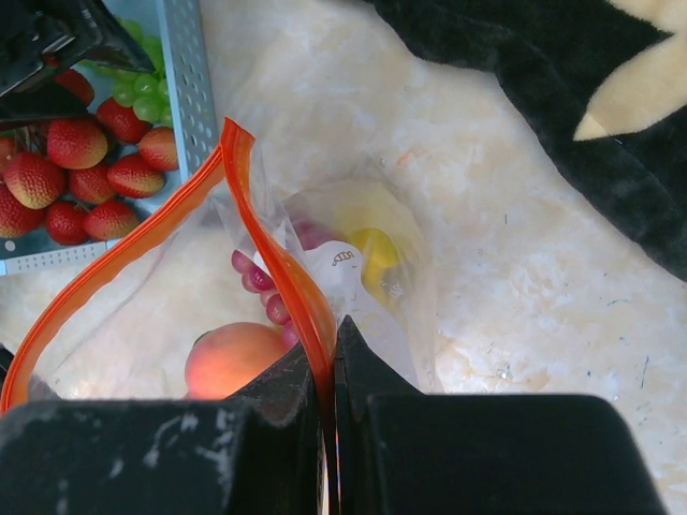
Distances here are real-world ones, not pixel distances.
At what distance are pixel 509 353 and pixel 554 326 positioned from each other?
39 millimetres

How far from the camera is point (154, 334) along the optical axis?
0.364 meters

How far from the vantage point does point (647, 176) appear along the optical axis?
0.247 meters

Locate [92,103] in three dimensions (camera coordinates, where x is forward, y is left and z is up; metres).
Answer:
(0.363, 0.218, 0.137)

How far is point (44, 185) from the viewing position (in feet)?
0.984

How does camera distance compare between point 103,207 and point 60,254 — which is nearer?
point 60,254

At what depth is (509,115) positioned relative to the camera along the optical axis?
0.320m

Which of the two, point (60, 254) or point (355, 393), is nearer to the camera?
point (355, 393)

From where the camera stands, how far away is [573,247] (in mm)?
316

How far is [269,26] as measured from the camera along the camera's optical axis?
34.6 centimetres

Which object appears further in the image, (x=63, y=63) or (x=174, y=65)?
(x=174, y=65)

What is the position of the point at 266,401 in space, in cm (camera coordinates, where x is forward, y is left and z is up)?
(7.4, 1.4, -2.5)

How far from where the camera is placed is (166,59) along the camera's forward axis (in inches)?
10.63

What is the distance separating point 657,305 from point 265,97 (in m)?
0.344

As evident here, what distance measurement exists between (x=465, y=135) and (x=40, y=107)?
11.66 inches

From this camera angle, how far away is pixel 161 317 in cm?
36.2

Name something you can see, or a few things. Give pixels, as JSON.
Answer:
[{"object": "yellow pear-like fruit", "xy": [371, 255]}, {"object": "thin red-orange zipper strip", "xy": [235, 156]}]

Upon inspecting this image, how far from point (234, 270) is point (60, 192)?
142mm
